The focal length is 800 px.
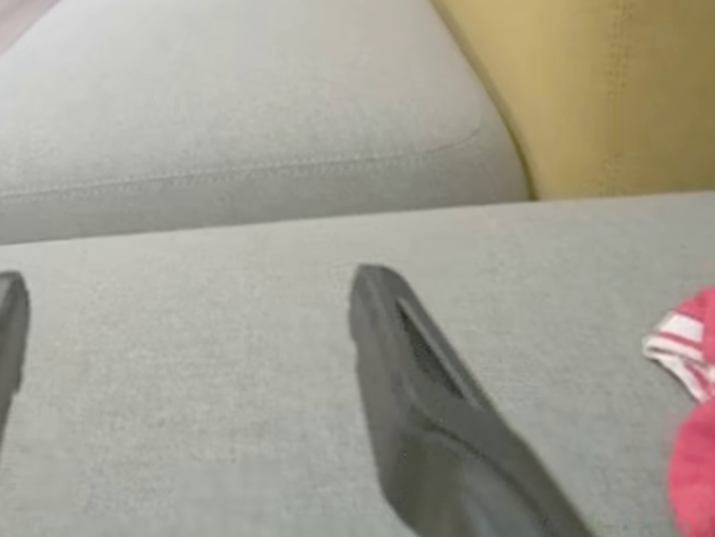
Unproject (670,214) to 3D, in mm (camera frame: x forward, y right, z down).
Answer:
(436, 151, -27)

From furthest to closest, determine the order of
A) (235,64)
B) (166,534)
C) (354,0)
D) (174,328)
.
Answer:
(354,0)
(235,64)
(174,328)
(166,534)

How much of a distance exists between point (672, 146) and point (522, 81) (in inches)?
5.53

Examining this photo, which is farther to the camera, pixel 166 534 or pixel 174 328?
pixel 174 328

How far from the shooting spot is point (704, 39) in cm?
52.0

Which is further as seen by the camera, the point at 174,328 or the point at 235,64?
the point at 235,64

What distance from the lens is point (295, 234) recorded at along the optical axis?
0.44m

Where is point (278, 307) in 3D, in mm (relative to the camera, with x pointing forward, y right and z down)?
(362, -36, 18)

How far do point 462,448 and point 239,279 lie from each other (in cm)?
31.5

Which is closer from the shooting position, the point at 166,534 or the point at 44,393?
the point at 166,534

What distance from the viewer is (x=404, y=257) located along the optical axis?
40.1 cm

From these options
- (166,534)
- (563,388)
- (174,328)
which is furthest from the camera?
(174,328)

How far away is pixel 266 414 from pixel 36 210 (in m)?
0.39

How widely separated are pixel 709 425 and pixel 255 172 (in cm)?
40.5

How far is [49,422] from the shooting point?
0.30m

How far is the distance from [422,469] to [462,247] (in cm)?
32.9

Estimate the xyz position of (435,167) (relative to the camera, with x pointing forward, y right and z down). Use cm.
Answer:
(62.5, 5.6, -7.6)

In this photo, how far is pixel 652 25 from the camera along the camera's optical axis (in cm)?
52.2

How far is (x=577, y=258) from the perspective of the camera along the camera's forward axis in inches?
15.41

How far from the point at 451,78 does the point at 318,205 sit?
18.6 centimetres

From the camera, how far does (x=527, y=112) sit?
66.0cm

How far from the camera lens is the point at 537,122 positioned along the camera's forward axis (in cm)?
64.2

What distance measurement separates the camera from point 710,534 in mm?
235
